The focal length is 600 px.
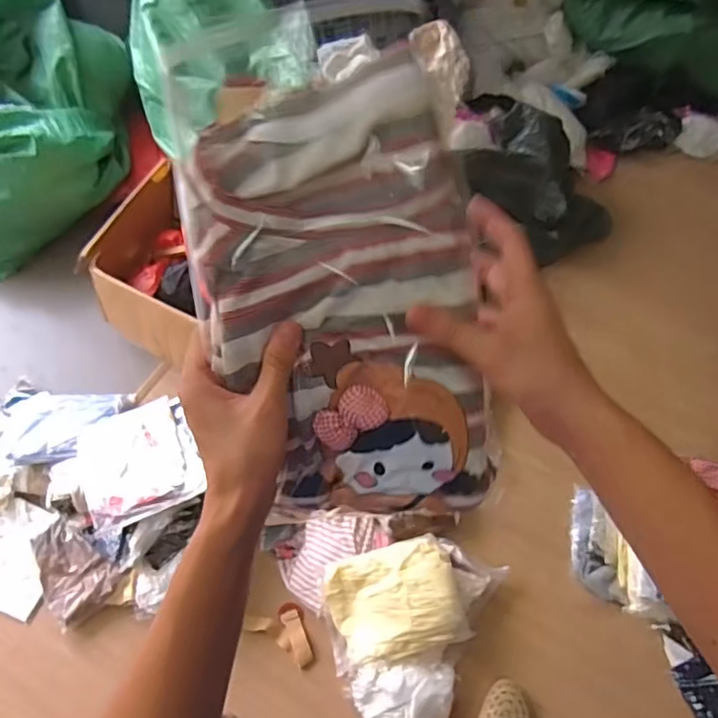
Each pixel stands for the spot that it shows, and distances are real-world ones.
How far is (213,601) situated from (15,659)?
141.5cm

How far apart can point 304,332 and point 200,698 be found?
0.791ft

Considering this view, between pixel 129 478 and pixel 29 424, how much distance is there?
1.336ft

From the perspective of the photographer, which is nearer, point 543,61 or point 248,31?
point 248,31

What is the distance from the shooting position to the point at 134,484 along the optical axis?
1.371 meters

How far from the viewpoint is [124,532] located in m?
1.349

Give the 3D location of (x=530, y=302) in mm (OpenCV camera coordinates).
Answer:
(107, -33, 391)

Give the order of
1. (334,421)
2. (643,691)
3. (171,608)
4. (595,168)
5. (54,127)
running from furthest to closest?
(595,168), (54,127), (643,691), (334,421), (171,608)

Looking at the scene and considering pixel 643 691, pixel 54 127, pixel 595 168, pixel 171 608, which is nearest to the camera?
pixel 171 608

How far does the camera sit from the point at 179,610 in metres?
0.353

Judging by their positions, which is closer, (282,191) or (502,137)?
(282,191)

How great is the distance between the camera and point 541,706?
49.95 inches

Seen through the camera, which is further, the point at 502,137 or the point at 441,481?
the point at 502,137

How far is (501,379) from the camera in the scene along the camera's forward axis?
37.3 centimetres

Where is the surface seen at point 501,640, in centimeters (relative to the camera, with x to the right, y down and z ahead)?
(33.7, 67.0, 136.3)

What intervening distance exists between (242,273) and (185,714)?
273 millimetres

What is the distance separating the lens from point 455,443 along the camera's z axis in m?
0.426

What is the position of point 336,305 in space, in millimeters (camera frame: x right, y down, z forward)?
(-15, -31, 385)

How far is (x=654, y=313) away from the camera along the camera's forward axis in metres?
1.824

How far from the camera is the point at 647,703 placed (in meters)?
1.193

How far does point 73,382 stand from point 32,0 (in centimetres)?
109.6

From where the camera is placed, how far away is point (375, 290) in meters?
0.386

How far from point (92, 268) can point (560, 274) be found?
1258 millimetres
